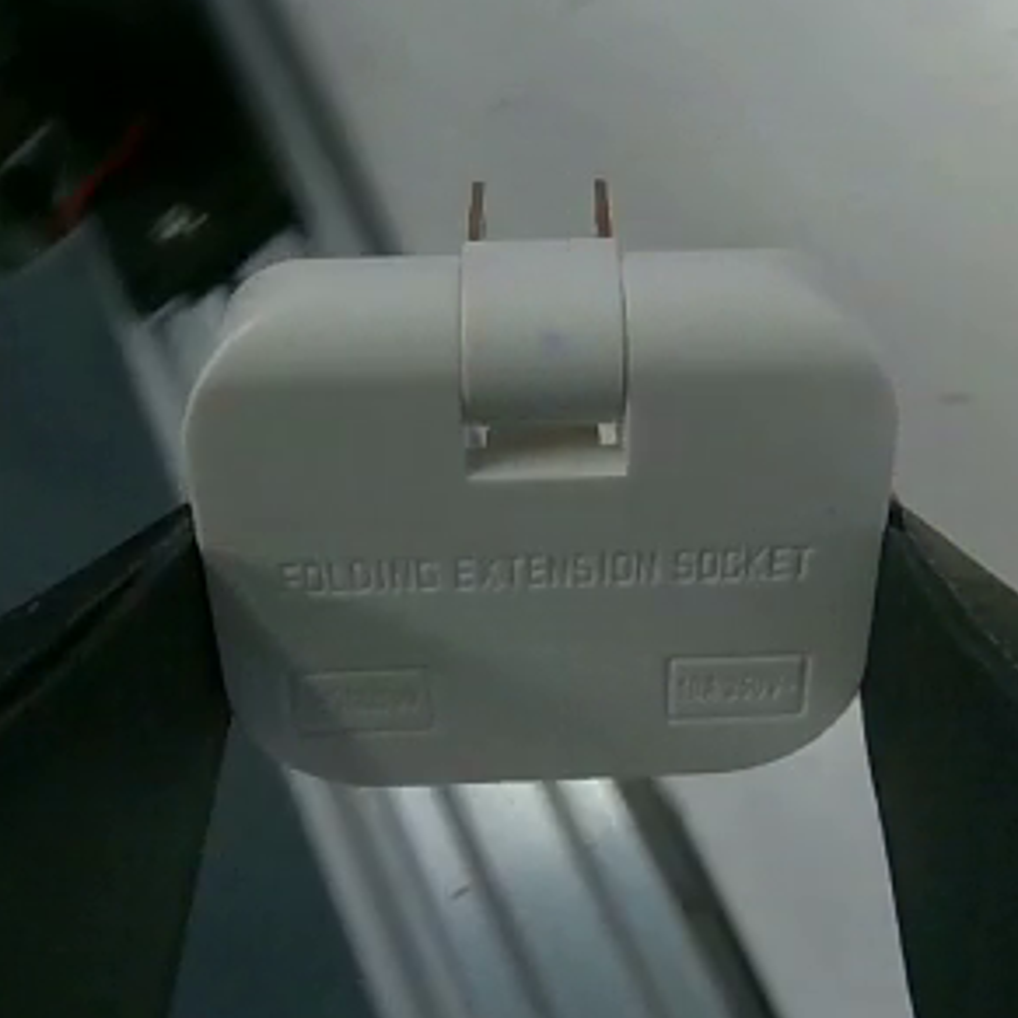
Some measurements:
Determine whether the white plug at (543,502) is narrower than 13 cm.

yes

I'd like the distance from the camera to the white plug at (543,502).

124 mm

